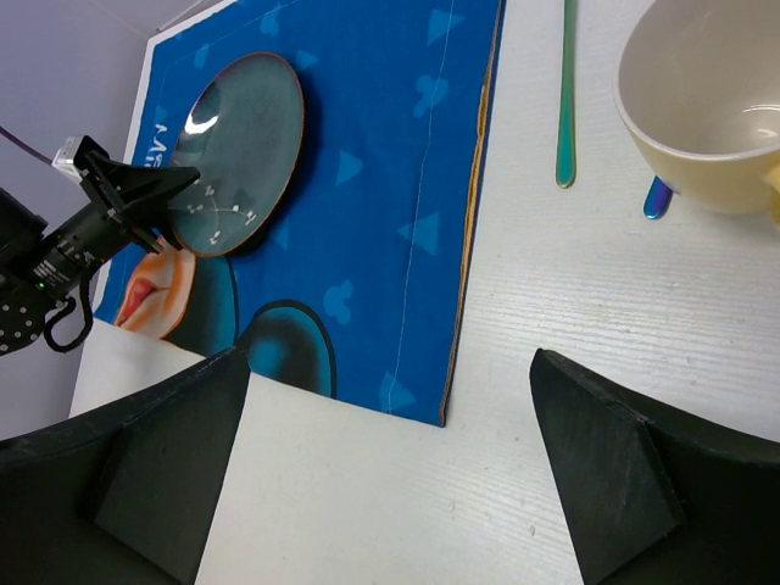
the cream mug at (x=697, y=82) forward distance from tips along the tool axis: 13 cm.
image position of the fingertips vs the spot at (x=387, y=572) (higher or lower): Higher.
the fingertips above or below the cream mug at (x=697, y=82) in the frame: Below.
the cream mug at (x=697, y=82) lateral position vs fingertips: Right: 14 cm.
